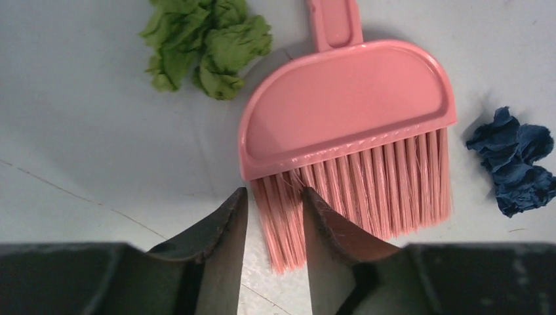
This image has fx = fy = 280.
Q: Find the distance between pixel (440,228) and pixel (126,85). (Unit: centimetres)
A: 19.9 centimetres.
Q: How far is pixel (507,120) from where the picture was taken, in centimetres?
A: 15.8 centimetres.
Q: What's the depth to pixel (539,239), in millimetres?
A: 203 millimetres.
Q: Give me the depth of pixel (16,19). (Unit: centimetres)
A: 11.4 centimetres.
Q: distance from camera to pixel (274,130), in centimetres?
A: 14.1 centimetres.
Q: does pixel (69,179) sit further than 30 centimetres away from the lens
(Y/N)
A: N.
